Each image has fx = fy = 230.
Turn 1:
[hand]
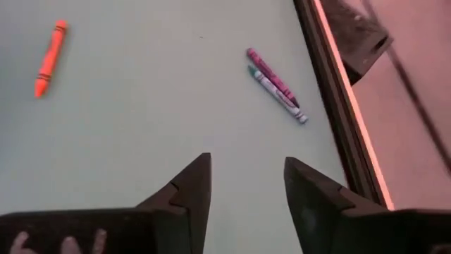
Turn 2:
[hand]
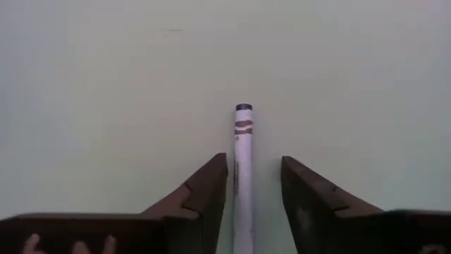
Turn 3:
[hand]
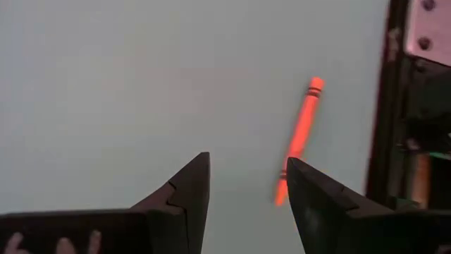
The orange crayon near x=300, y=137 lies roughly 5cm from the fingertips.
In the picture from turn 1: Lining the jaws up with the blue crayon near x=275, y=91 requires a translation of 4cm to the right and 0cm up.
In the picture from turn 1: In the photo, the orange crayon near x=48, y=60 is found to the left of the gripper.
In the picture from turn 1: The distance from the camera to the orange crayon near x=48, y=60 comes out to 22cm.
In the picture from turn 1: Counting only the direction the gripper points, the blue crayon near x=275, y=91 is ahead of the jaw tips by 16cm.
